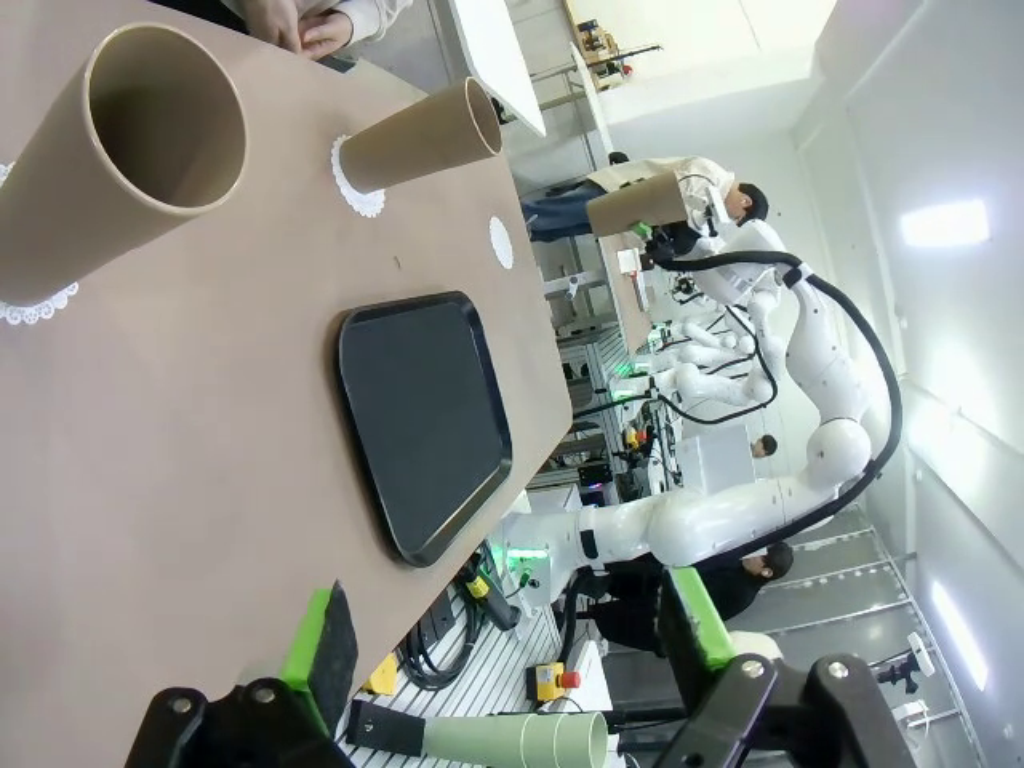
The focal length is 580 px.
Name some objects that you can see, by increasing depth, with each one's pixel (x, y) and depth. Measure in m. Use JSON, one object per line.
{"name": "white paper doily", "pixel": [42, 311], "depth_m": 0.248}
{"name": "white paper doily", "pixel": [370, 204], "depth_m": 0.608}
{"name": "light green cup", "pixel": [581, 741], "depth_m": 0.633}
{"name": "black tray", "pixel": [420, 389], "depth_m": 0.639}
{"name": "light green cup", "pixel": [496, 741], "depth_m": 0.672}
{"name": "white paper doily", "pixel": [501, 242], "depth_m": 0.999}

